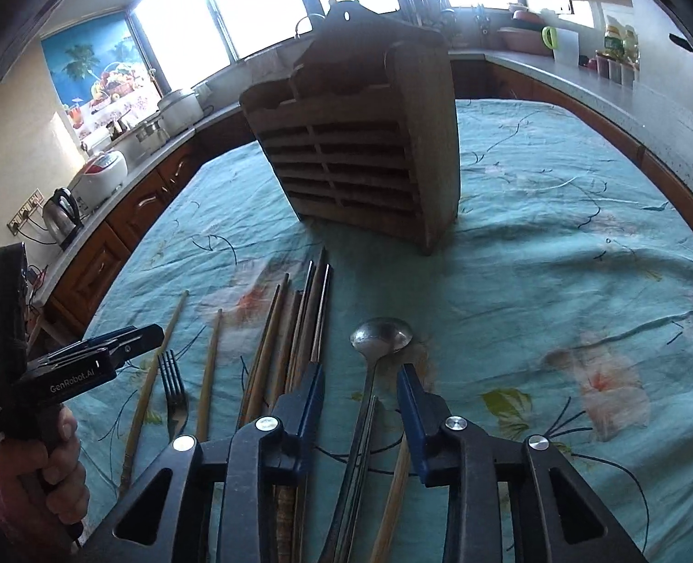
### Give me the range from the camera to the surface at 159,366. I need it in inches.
7.5 in

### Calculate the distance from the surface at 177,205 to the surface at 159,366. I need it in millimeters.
379 mm

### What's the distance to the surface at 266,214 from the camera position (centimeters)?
30.1 cm

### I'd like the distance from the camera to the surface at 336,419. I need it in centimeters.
13.5 cm

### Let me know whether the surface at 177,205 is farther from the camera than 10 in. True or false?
True

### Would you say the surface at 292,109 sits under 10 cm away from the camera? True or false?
False

